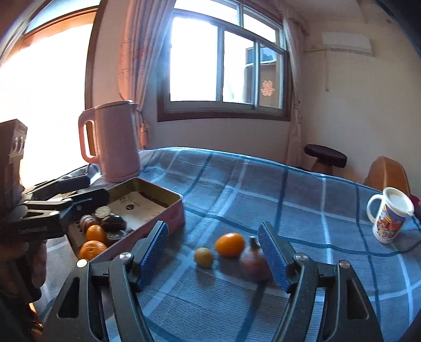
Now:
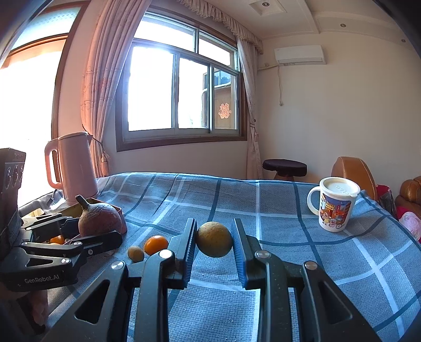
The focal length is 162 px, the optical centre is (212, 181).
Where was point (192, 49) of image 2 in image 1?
[237, 23]
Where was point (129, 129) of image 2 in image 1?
[171, 99]
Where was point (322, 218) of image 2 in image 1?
[378, 228]
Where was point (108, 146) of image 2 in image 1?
[148, 116]
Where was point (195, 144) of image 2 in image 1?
[239, 120]
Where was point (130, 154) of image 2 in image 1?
[171, 125]
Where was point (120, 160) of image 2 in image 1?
[161, 130]
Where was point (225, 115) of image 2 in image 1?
[267, 92]
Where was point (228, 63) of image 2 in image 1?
[274, 40]
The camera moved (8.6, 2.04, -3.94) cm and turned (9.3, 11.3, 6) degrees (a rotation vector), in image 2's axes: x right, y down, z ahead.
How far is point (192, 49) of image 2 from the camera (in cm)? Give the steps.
In image 1: (237, 23)
Lens distortion: too large to triangulate
Depth ≈ 142.2 cm
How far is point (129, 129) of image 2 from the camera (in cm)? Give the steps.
In image 1: (171, 99)
Lens distortion: too large to triangulate
Depth ≈ 120.4 cm
